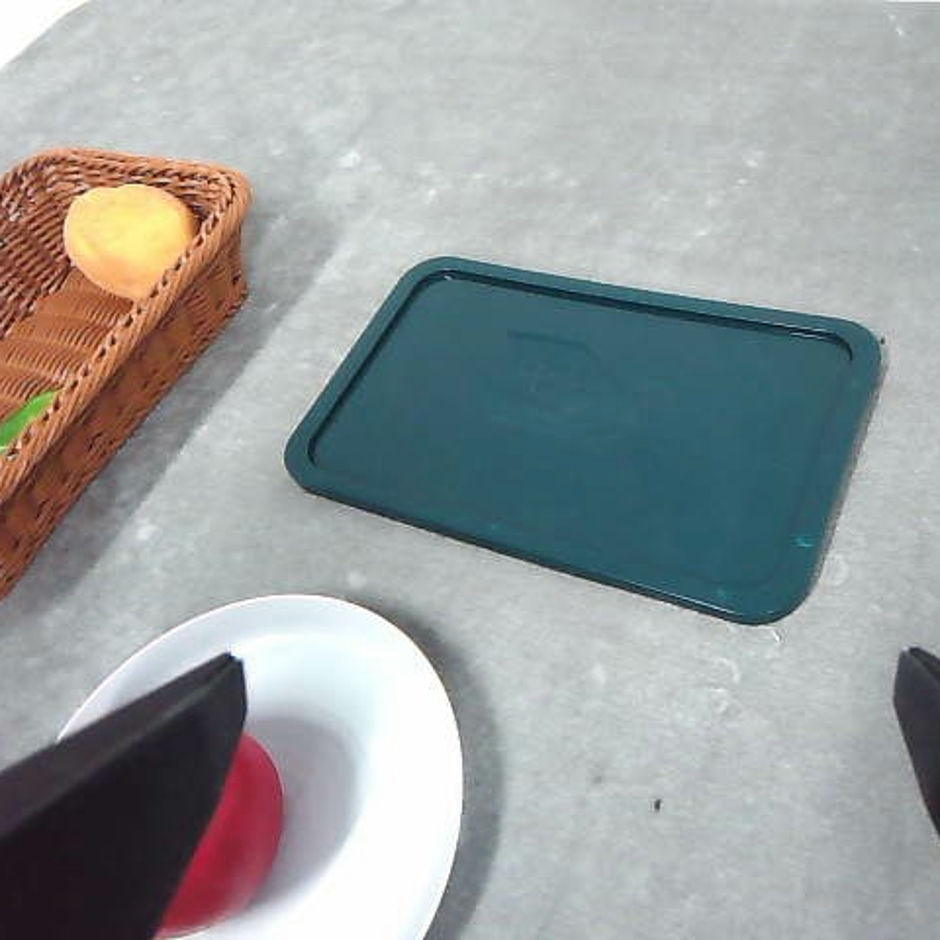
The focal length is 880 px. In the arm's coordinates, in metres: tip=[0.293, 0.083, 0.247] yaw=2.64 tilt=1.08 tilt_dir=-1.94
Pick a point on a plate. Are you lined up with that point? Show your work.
Plate: at (369, 727)
Going straight down, the gripper lands: below the image
Offset right in the image ≈ -0.133 m
Offset up in the image ≈ 0.090 m
Image right, in the arm's axes = (cos(yaw), sin(yaw)) = (cos(2.64), sin(2.64)) = (-0.877, 0.481)
Image up, in the arm's axes = (-sin(yaw), cos(yaw)) = (-0.481, -0.877)
Move = offset right × image right + offset up × image up = -0.133 × (-0.877, 0.481) + 0.090 × (-0.481, -0.877) = (0.073, -0.143) m
Goal = tip + move = (0.293, 0.083) + (0.073, -0.143) = (0.366, -0.060) m
Length of the move = √(0.073² + (-0.143)²) = 0.161 m
Lined up (within 0.02 m)? 0.161 ≥ 0.02, so no
